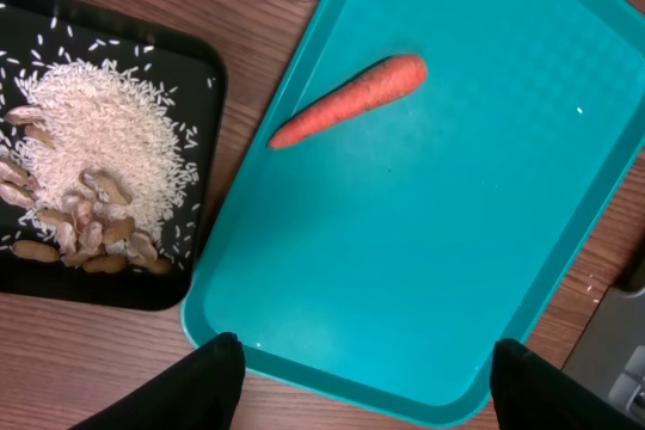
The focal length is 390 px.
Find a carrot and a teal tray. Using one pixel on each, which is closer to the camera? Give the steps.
Carrot: pixel (395, 77), depth ≈ 27.6 cm
Teal tray: pixel (404, 227), depth ≈ 33.4 cm
Depths: 27.6 < 33.4
Closer to the camera: carrot
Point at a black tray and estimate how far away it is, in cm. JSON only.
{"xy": [185, 60], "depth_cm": 26.8}
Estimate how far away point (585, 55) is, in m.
0.329
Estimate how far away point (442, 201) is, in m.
0.336
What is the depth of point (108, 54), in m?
0.258
